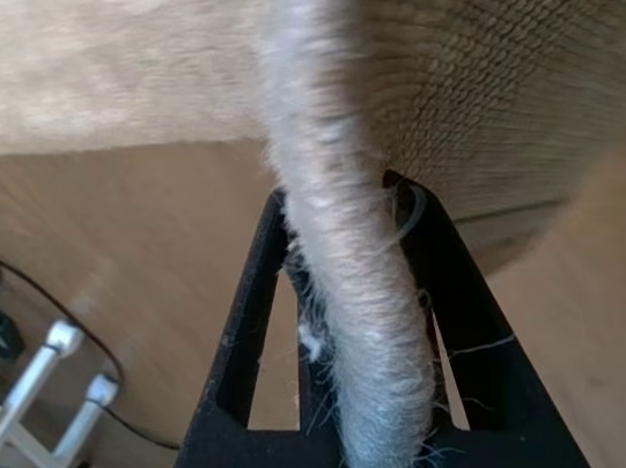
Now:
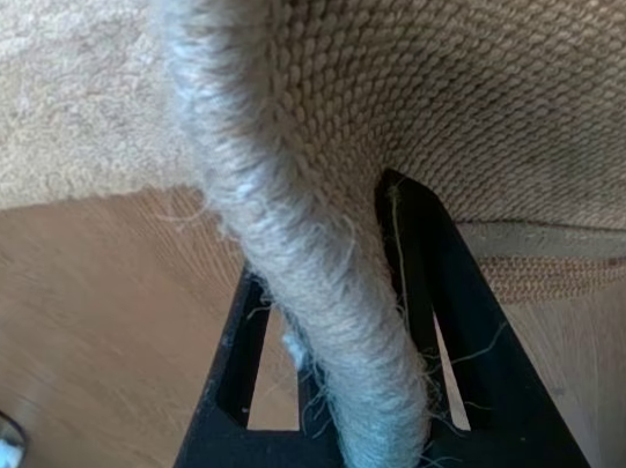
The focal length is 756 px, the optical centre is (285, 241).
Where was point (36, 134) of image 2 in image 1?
[160, 80]
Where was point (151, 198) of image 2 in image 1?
[247, 147]
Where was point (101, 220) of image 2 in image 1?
[205, 165]
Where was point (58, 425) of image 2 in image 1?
[151, 366]
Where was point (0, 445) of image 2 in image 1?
[99, 378]
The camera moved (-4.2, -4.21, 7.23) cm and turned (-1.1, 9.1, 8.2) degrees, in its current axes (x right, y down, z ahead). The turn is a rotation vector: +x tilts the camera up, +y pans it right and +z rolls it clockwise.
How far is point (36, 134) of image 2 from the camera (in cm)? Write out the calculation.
Same point in image 1: (160, 80)
Lens distortion: small
Corrected for the turn = (160, 80) rotated by (1.1, -9.1, -8.2) degrees = (8, 87)
Shift in y = 87 - 134 = -47 px
Pixels from centre = 87 - 241 = -154 px
Depth = (focal length * move down - pixels from centre * move ahead) / shift = (756 * (-4.21) - (-154) * 7.23) / (-47) = (-3182.76 - (-1113.42)) / (-47) = -2069.34 / (-47) = 44.0 cm
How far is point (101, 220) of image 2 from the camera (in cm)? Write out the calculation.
Same point in image 1: (205, 165)
Lens distortion: small
Corrected for the turn = (205, 165) rotated by (1.1, -9.1, -8.2) degrees = (69, 169)
Shift in y = 169 - 220 = -51 px
Pixels from centre = 169 - 241 = -72 px
Depth = (focal length * move down - pixels from centre * move ahead) / shift = (756 * (-4.21) - (-72) * 7.23) / (-51) = (-3182.76 - (-520.56)) / (-51) = -2662.2 / (-51) = 52.2 cm
